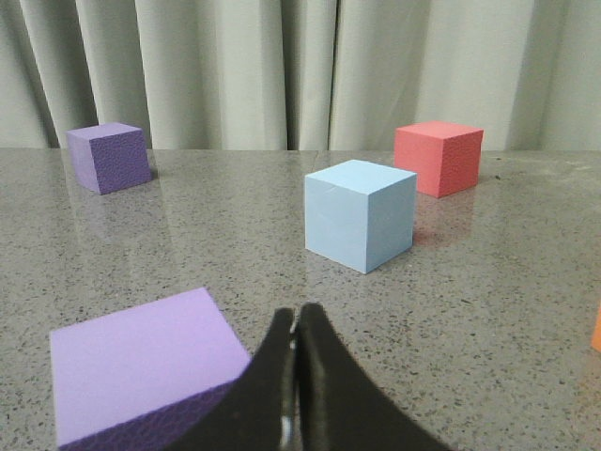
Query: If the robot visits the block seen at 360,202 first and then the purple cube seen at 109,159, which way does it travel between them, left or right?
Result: Left.
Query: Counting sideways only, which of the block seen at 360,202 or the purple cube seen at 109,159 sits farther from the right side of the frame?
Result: The purple cube.
